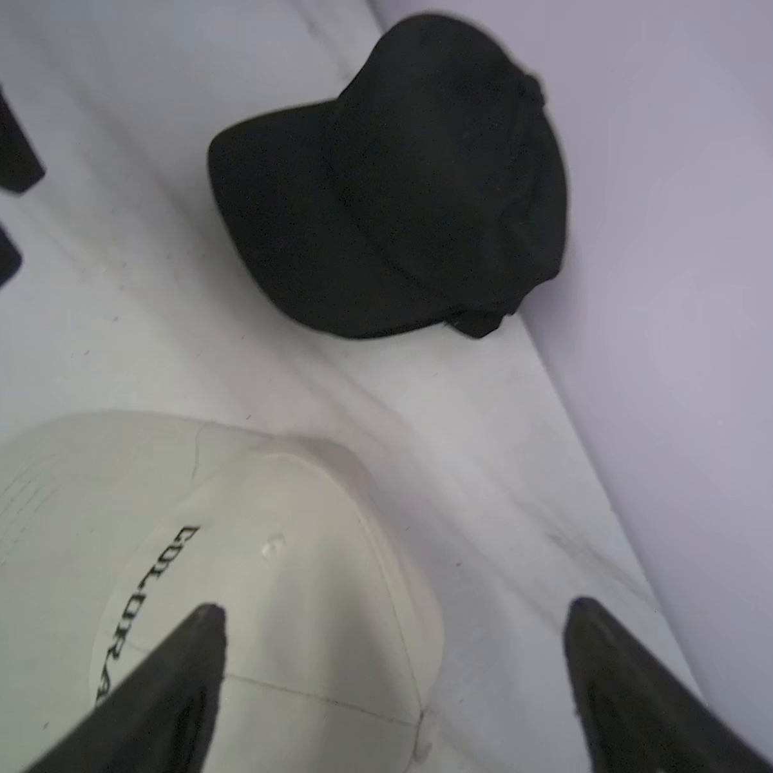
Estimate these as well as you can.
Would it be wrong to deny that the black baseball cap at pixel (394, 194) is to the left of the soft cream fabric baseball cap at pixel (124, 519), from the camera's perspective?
No

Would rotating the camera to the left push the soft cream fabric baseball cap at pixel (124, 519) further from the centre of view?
No

